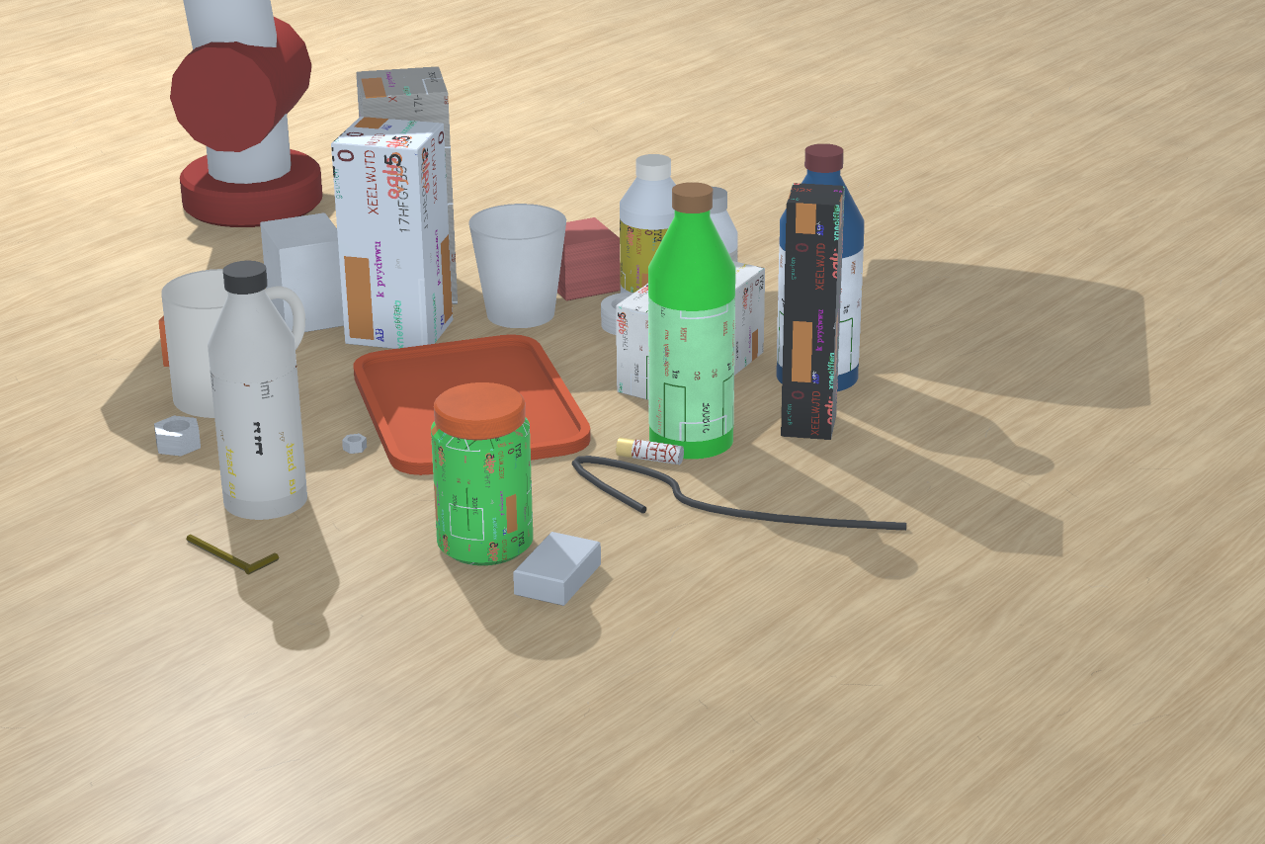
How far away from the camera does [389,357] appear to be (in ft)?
6.158

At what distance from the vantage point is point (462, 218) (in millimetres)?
2167

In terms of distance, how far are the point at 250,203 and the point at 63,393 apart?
36.7 cm

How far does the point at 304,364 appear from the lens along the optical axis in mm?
1882

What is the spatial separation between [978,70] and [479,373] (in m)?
0.935

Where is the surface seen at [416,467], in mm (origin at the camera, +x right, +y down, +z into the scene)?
(-162, 34, 1705)

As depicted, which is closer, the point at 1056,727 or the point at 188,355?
the point at 1056,727

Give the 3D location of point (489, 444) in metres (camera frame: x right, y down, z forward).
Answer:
(-0.097, 0.015, 1.541)

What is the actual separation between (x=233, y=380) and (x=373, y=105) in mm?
382

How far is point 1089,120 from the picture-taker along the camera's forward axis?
7.887 ft

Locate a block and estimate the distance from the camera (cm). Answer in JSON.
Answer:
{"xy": [556, 568], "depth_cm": 154.3}

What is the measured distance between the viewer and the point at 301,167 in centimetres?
219.5

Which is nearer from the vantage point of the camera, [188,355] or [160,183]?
[188,355]

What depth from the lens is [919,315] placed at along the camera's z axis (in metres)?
1.959

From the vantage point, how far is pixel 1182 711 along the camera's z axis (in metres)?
1.421

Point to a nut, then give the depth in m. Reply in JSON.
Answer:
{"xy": [177, 436], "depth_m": 1.730}

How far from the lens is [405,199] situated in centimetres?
184.1

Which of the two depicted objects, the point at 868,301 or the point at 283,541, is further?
the point at 868,301

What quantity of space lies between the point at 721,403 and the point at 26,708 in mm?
564
